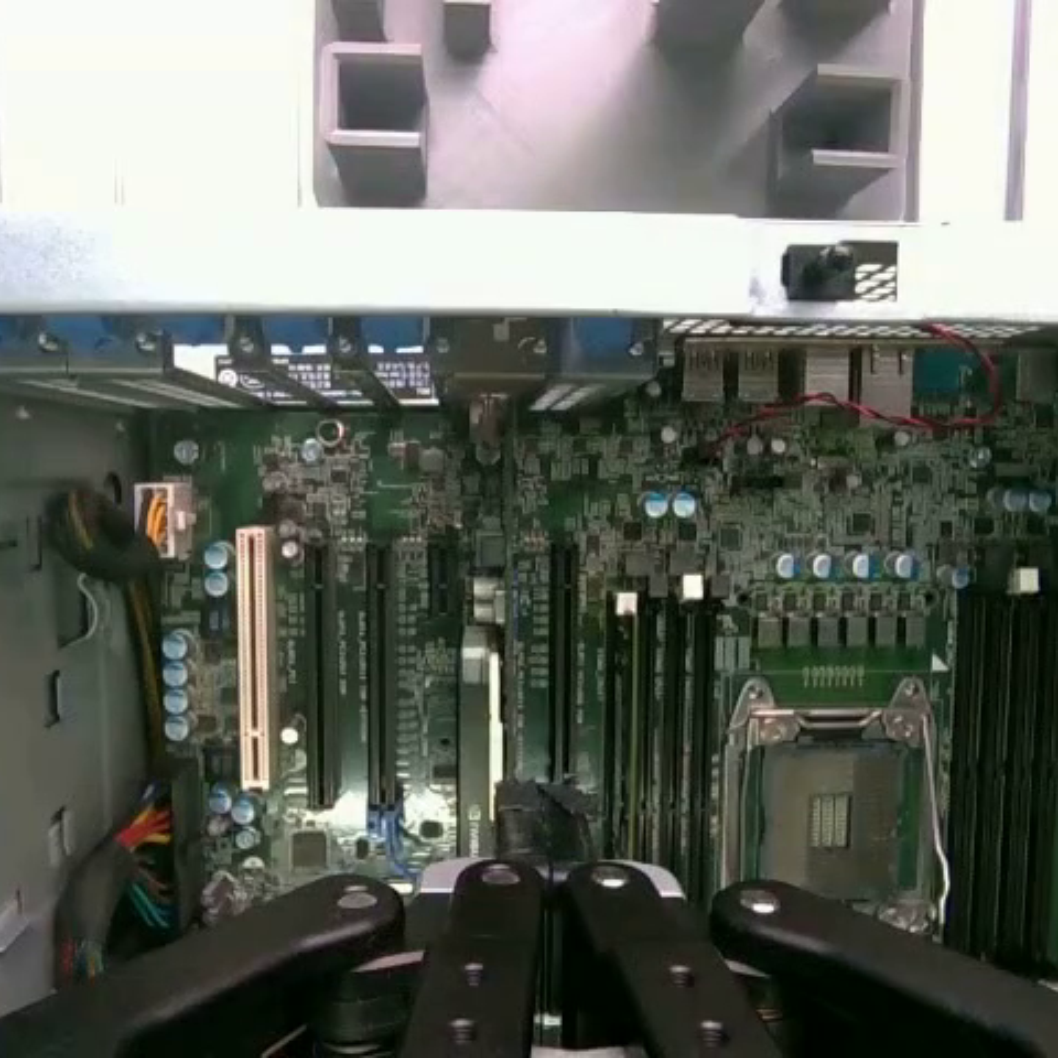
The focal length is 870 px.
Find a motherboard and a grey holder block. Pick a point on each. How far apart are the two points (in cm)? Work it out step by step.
Motherboard: pixel (668, 605), depth: about 29.5 cm
Grey holder block: pixel (375, 87), depth: about 26.6 cm
Offset in the image plane: about 18.8 cm
Depth offset = 29.5 - 26.6 = 2.9 cm
Total distance = sqrt(offset in the image plane^2 + depth offset^2) = sqrt(18.8^2 + 2.9^2) = 19.0 cm
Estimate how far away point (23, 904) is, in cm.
21.6
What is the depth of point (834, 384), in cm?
26.7
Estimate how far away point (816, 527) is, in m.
0.298
